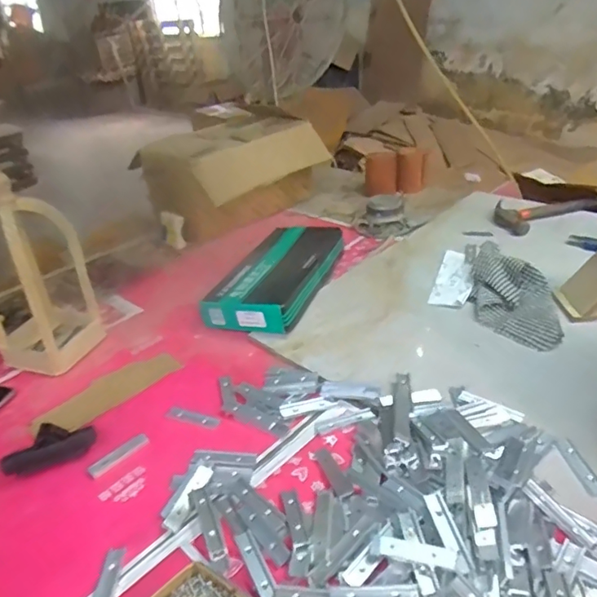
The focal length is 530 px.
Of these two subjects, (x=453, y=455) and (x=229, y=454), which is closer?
(x=453, y=455)

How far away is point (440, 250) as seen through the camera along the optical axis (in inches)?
39.47

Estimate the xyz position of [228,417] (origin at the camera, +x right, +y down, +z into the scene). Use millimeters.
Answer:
(-93, 159, 704)

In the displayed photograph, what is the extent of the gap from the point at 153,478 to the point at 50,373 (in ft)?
0.894

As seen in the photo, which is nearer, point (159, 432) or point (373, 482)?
point (373, 482)

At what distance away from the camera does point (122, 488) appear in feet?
1.999

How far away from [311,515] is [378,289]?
1.470 feet

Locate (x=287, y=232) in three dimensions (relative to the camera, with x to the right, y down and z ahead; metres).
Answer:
(-0.022, -0.131, 1.042)

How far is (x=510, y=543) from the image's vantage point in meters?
0.497

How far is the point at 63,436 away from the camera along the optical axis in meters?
0.651

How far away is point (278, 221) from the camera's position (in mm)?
1226

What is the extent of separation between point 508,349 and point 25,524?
25.70 inches

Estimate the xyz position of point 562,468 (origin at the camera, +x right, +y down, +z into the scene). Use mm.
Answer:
(284, 183, 572)

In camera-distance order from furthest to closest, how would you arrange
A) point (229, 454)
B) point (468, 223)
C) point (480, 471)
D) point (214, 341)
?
point (468, 223)
point (214, 341)
point (229, 454)
point (480, 471)

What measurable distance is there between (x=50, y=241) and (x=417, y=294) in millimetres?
1022

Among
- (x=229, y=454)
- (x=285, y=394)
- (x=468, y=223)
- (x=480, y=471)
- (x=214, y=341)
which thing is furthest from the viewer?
(x=468, y=223)

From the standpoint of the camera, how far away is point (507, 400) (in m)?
0.690

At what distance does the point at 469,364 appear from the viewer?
2.418 feet

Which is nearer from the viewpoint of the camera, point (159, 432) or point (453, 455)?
point (453, 455)

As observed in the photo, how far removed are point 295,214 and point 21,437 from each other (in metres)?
0.775

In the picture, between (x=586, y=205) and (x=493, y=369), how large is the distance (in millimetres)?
561

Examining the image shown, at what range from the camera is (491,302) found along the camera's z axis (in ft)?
2.720

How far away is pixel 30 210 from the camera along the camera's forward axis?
28.18 inches
